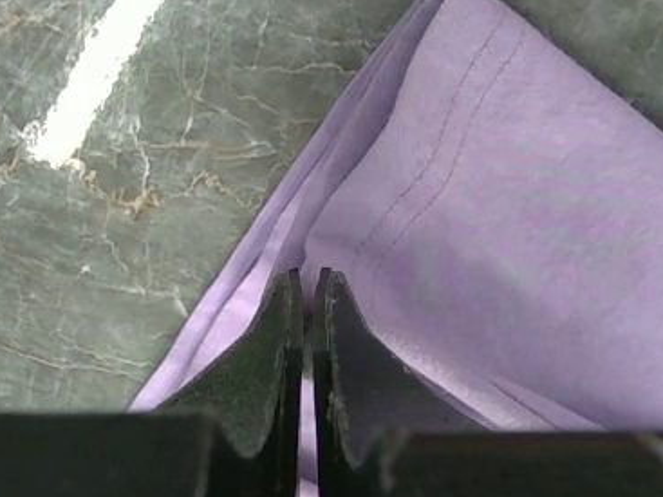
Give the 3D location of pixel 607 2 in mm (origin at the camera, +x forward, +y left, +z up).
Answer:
(166, -66, 59)

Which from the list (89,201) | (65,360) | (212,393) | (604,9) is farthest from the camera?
(65,360)

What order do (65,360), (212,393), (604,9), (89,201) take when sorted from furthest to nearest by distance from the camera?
(65,360) → (89,201) → (604,9) → (212,393)

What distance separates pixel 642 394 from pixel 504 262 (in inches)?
2.66

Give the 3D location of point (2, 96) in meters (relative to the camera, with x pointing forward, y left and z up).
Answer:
(0.172, 0.082, 0.038)

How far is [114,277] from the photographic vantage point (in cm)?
20.0

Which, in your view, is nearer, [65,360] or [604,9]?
[604,9]

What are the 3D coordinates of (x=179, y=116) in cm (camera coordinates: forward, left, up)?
(17.7, 3.8, 3.3)

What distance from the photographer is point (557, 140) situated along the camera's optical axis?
0.179 m

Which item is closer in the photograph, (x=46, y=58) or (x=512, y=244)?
(x=46, y=58)

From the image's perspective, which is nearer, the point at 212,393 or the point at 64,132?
the point at 212,393

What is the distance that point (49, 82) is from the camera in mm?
171

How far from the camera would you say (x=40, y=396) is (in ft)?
0.723

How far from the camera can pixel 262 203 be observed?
0.189 meters

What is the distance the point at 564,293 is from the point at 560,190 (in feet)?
0.107

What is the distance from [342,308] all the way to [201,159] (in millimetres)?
80

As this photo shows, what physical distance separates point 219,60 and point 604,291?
0.123m

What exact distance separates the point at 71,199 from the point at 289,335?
0.105m

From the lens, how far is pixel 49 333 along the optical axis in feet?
0.684

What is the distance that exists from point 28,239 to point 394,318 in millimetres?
104

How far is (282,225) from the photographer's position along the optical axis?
0.190 m

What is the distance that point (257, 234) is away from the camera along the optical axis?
19.3 cm

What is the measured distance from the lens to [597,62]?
0.173 m
